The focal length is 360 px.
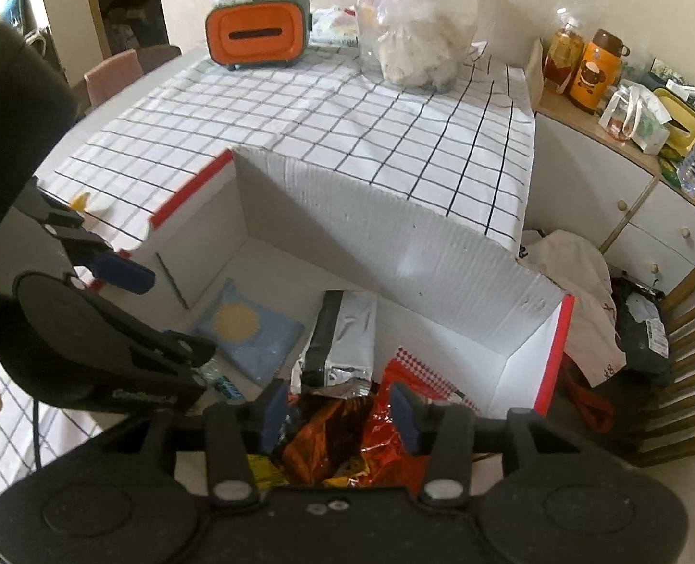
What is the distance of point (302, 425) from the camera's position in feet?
0.657

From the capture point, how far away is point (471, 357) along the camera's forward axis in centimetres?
28.6

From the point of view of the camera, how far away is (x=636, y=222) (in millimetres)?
589

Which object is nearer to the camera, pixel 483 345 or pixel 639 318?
pixel 483 345

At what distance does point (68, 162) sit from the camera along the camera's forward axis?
44.7cm

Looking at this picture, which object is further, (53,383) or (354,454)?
(354,454)

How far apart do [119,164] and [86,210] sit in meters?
0.095

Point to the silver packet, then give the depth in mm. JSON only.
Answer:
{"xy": [347, 337], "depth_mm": 239}

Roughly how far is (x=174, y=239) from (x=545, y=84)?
2.483ft

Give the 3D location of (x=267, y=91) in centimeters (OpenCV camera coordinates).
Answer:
(-13.5, -32.9, 54.3)

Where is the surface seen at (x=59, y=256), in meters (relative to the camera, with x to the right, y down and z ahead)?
(-0.117, -0.013, 0.111)

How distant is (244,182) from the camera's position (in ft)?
0.958

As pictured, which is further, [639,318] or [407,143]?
[639,318]

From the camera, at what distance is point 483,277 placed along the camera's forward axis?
23.8 centimetres

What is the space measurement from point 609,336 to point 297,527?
0.773 metres

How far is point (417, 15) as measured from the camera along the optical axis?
0.431m

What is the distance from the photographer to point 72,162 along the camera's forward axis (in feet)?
1.457

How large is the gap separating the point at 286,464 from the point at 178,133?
0.493 meters
